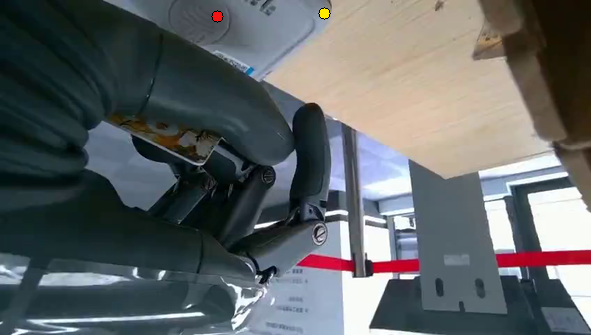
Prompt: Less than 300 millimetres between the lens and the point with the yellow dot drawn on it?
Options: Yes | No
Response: Yes

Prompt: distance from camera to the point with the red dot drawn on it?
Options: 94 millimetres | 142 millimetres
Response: 142 millimetres

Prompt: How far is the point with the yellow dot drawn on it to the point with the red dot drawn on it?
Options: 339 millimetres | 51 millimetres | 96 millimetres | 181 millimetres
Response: 51 millimetres

